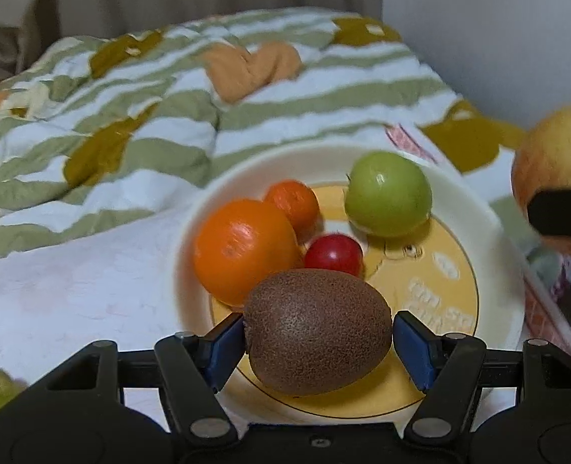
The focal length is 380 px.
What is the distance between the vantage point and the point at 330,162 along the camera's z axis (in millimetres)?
261

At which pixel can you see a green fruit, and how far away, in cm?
[389,192], 21.0 cm

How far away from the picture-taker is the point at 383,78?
70.0 cm

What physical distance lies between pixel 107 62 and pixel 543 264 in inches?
42.75

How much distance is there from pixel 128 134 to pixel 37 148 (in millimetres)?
228

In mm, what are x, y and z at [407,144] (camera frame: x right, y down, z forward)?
(107, -78, 312)

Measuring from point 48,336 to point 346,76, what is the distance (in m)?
0.698

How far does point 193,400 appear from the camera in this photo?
7.3cm

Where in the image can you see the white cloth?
(44, 302)

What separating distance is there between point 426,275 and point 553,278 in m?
0.481

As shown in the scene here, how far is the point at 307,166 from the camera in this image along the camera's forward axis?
0.260 m

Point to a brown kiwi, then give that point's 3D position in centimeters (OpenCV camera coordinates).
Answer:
(317,333), at (1.1, 3.6, 13.0)

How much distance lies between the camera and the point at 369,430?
0.201ft

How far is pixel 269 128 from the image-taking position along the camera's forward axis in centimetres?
64.7

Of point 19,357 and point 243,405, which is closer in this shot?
point 243,405

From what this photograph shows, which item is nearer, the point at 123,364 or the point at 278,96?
the point at 123,364

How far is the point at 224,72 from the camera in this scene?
693mm

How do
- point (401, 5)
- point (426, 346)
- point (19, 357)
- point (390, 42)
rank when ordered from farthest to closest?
1. point (401, 5)
2. point (390, 42)
3. point (19, 357)
4. point (426, 346)

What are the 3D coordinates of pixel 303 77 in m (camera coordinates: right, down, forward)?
(0.032, -0.319, 0.731)

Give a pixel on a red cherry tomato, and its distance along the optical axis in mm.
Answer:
[334,255], 204 mm

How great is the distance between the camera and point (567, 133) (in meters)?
0.111
